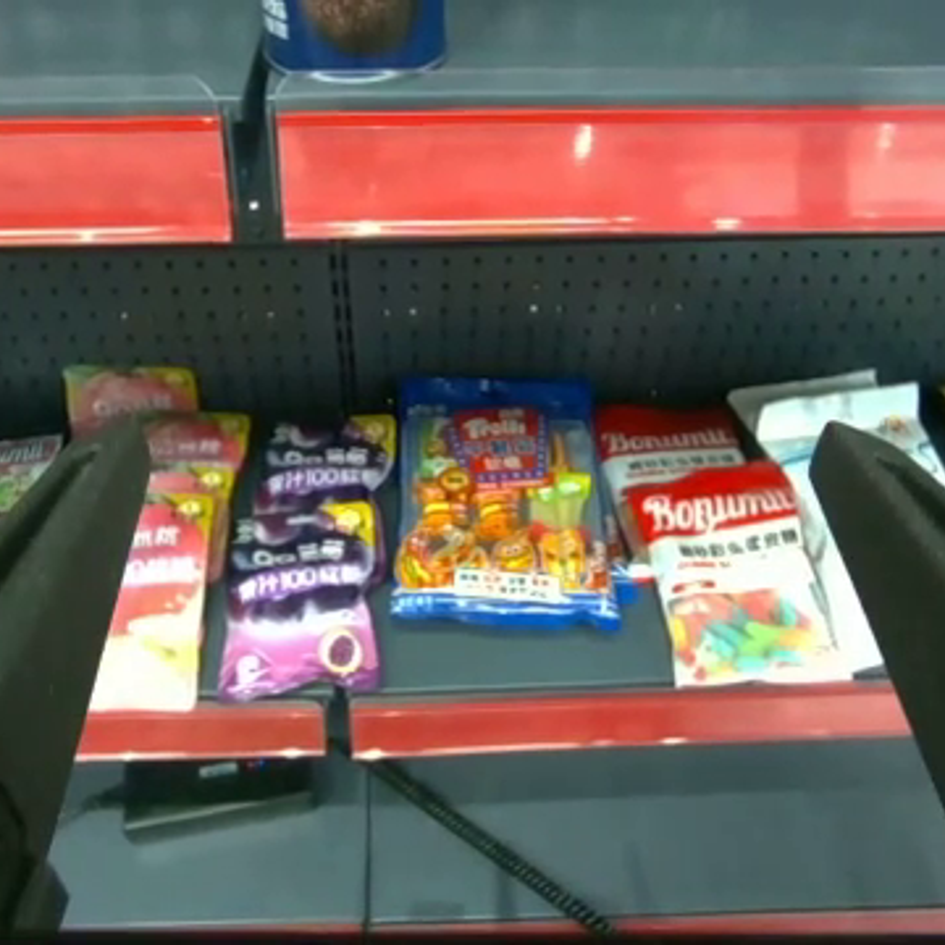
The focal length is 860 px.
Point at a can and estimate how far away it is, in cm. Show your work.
Location: (350, 40)
Edge pixels: (266, 40), (444, 40)
Size in pixels = 444 − 266 = 178 px
True size ≈ 6.0 cm
Distance = focal length × true size ÷ size in pixels = 860 × 6.0 ÷ 178 = 29.0 cm
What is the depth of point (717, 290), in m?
0.71
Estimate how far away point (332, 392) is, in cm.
75.7
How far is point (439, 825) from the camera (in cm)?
89.2
